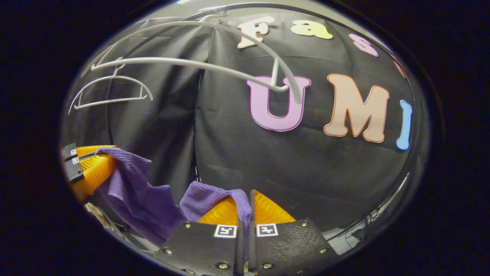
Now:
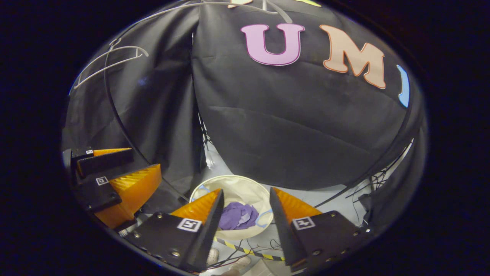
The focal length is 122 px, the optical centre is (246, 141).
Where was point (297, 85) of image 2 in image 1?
[295, 152]
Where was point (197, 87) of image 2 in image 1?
[198, 142]
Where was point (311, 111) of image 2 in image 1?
[306, 176]
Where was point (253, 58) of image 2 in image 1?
[256, 121]
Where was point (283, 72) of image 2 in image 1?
[283, 138]
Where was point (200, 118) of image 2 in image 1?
[197, 172]
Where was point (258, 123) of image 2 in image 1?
[253, 186]
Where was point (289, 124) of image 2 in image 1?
[284, 188]
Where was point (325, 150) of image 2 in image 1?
[318, 209]
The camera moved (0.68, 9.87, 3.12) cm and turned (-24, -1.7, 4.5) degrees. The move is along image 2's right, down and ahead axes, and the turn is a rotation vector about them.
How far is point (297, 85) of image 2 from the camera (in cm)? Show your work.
Same point in image 1: (295, 152)
Lens distortion: too large to triangulate
Depth by eye: about 43.2 cm
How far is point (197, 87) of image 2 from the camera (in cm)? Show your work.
Same point in image 1: (198, 142)
Lens distortion: too large to triangulate
Depth by eye: about 59.8 cm
